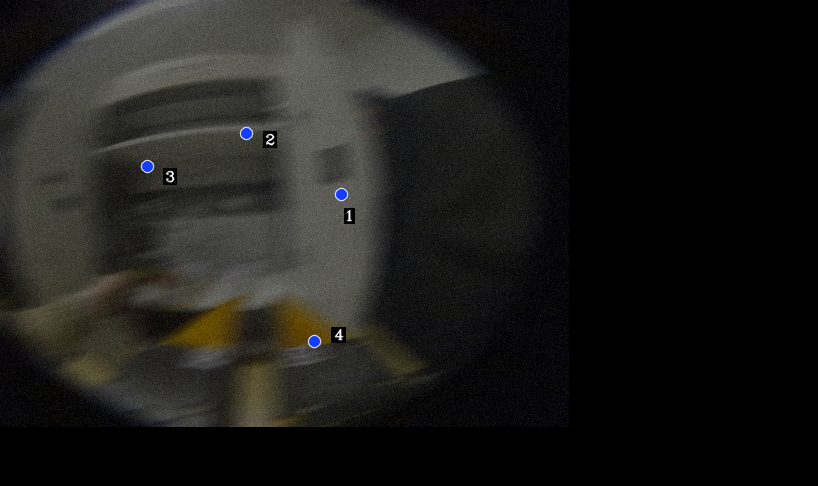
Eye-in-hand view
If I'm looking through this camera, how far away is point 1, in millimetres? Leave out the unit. 181
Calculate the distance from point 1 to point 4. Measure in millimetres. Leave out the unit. 146
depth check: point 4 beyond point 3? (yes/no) No
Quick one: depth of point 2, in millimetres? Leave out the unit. 429
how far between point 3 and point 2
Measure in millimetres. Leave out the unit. 449
